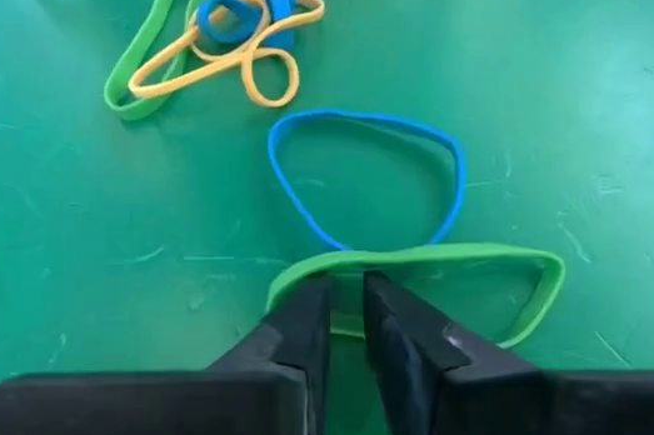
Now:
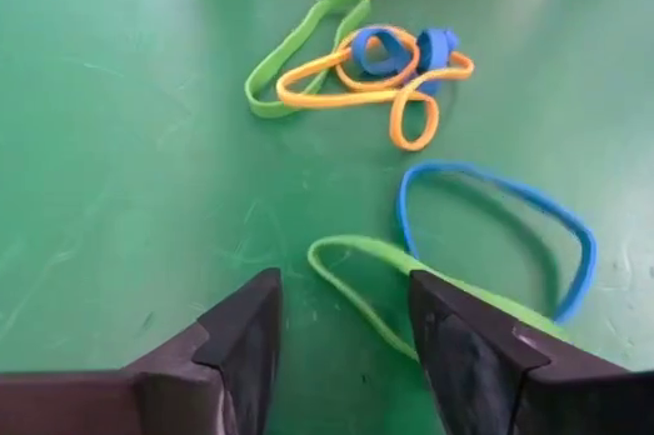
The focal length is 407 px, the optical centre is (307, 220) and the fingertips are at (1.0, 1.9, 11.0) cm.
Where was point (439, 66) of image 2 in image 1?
[285, 15]
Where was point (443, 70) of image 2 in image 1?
[287, 19]
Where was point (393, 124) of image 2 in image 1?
[248, 87]
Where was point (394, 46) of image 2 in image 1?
[242, 9]
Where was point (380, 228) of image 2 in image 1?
[263, 189]
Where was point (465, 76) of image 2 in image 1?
[316, 17]
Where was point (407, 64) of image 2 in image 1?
[258, 22]
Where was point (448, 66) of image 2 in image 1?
[293, 13]
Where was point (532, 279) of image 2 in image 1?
[426, 193]
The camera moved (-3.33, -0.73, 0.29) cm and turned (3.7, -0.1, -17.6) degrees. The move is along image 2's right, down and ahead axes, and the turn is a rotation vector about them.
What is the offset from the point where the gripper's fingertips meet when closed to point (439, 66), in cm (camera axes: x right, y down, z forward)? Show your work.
Match in image 1: (285, 15)
Lens distortion: small
Corrected for the turn = (285, 15) rotated by (-3.7, 0.1, 17.6) degrees = (344, 50)
Parallax in x = 344 - 439 = -95 px
Pixels from centre = 344 - 307 = 37 px
Depth = (focal length × move right - pixels from centre × move ahead) / parallax = (407 × (-3.33) - 37 × 0.29) / (-95) = (-1355.31 - 10.73) / (-95) = -1366.04 / (-95) = 14.4 cm
Right of the camera = (x - centre x) × depth / focal length = (439 - 307) × 14.4 / 407 = 4.7 cm
Down from the camera = (y - centre y) × depth / focal length = (66 - 220) × 14.4 / 407 = -5.4 cm
Offset = (right, down, depth) - fingertips = (4.7, -5.4, 14.4) - (1.0, 1.9, 11.0) = (3.7, -7.3, 3.4) cm
Between the fingers? no
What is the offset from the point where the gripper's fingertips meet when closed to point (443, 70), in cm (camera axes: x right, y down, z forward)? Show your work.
Match in image 1: (287, 19)
Lens distortion: small
Corrected for the turn = (287, 19) rotated by (-3.7, 0.1, 17.6) degrees = (344, 54)
Parallax in x = 344 - 443 = -99 px
Pixels from centre = 344 - 307 = 37 px
Depth = (focal length × move right - pixels from centre × move ahead) / parallax = (407 × (-3.33) - 37 × 0.29) / (-99) = (-1355.31 - 10.73) / (-99) = -1366.04 / (-99) = 13.8 cm
Right of the camera = (x - centre x) × depth / focal length = (443 - 307) × 13.8 / 407 = 4.6 cm
Down from the camera = (y - centre y) × depth / focal length = (70 - 220) × 13.8 / 407 = -5.1 cm
Offset = (right, down, depth) - fingertips = (4.6, -5.1, 13.8) - (1.0, 1.9, 11.0) = (3.6, -7.0, 2.8) cm
Between the fingers? no
